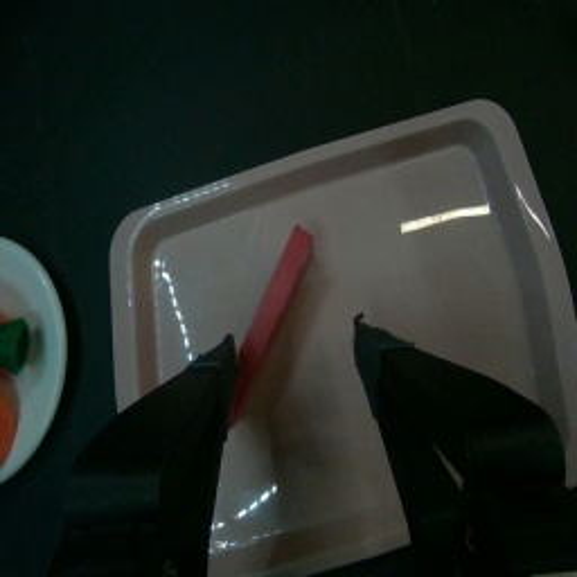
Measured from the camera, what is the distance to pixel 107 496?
0.226ft

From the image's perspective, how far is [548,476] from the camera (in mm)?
72

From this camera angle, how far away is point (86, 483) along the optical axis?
0.069m

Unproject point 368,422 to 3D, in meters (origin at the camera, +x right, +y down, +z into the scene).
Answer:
(0.039, 0.048, 0.173)

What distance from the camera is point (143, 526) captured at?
6.9cm

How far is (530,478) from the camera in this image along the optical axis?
0.072m

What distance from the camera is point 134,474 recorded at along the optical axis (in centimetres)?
7.0

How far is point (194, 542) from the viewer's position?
9.8 centimetres

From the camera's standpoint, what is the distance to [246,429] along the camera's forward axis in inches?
7.01

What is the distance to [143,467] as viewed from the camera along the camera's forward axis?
7.1 centimetres
